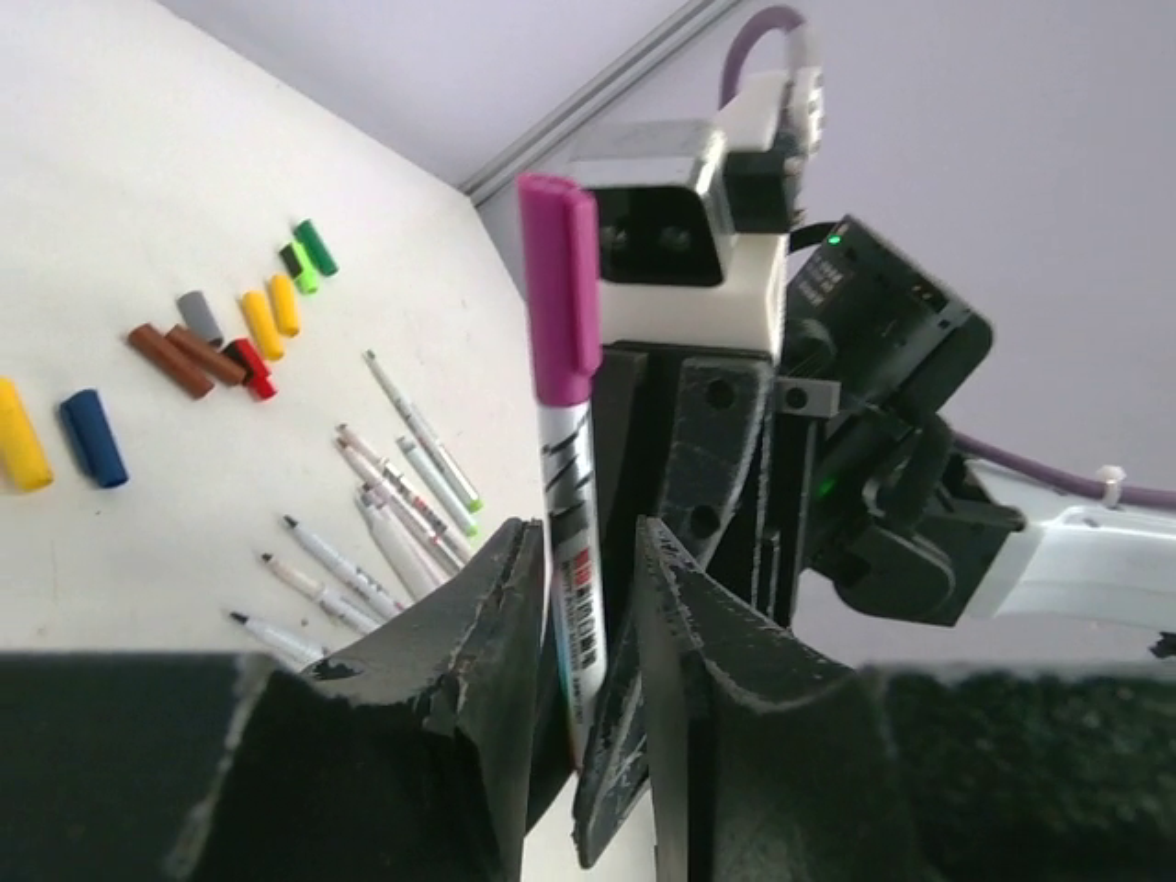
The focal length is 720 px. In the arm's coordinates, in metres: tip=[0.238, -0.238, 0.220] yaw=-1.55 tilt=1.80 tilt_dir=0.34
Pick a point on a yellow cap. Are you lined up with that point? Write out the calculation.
Yellow cap: pixel (22, 454)
Where the gripper would land if it went straight down: (34, 874)
Gap right in the picture ~ -0.095 m
Gap up in the picture ~ 0.099 m
Picture right, in the arm's axes = (cos(yaw), sin(yaw)) = (cos(-1.55), sin(-1.55)) = (0.021, -1.000)
Picture up, in the arm's axes = (-sin(yaw), cos(yaw)) = (1.000, 0.021)
Move = gap right * picture right + gap up * picture up = -0.095 * (0.021, -1.000) + 0.099 * (1.000, 0.021) = (0.097, 0.097) m
New position = tip + move = (0.238, -0.238) + (0.097, 0.097) = (0.335, -0.141) m
Distance to move = sqrt(0.097**2 + 0.097**2) = 0.137 m
Lined up (within 0.02 m)? 0.137 >= 0.02, so no
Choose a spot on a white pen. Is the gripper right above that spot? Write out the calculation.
White pen: pixel (333, 601)
Where the gripper would land if it went straight down: (34, 874)
Gap right in the picture ~ 0.038 m
Gap up in the picture ~ 0.148 m
Picture right, in the arm's axes = (cos(yaw), sin(yaw)) = (cos(-1.55), sin(-1.55)) = (0.021, -1.000)
Picture up, in the arm's axes = (-sin(yaw), cos(yaw)) = (1.000, 0.021)
Move = gap right * picture right + gap up * picture up = 0.038 * (0.021, -1.000) + 0.148 * (1.000, 0.021) = (0.149, -0.035) m
New position = tip + move = (0.238, -0.238) + (0.149, -0.035) = (0.387, -0.273) m
Distance to move = sqrt(0.149**2 + (-0.035)**2) = 0.153 m
Lined up (within 0.02 m)? 0.153 >= 0.02, so no
